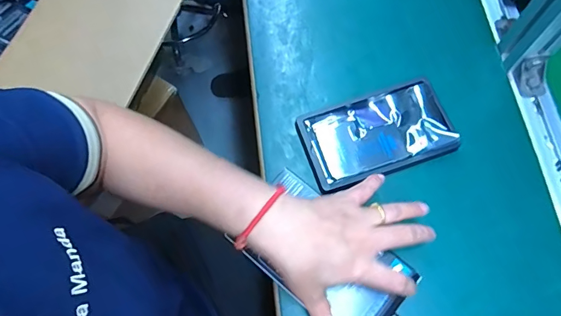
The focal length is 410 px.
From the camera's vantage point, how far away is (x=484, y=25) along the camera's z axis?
500 mm

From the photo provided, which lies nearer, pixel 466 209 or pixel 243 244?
pixel 243 244

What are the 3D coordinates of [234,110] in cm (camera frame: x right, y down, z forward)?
(-13.8, -14.2, 122.5)

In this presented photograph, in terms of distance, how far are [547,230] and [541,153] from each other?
0.086 metres

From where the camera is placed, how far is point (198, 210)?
13.15 inches

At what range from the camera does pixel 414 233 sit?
362mm

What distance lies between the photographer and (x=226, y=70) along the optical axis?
1303 millimetres

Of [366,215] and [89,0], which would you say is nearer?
[366,215]

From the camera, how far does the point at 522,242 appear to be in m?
0.422

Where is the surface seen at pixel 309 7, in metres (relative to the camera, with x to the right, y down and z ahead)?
(0.037, -0.192, 0.520)

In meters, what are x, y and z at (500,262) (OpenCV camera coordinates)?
(0.225, 0.106, 0.415)

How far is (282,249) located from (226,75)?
102.9 centimetres

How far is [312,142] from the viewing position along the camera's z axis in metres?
0.454

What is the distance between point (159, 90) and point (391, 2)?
546mm

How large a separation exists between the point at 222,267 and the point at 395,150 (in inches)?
10.53

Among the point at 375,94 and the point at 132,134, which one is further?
the point at 375,94

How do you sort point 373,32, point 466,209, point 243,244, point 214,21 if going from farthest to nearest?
point 214,21
point 373,32
point 466,209
point 243,244

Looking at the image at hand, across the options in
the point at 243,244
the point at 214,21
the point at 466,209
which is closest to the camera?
the point at 243,244

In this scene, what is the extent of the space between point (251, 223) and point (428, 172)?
0.727 feet

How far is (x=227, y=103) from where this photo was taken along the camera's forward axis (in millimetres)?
1244

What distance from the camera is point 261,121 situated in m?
0.464

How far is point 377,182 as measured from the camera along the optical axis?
0.394m

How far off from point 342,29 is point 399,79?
0.100 m
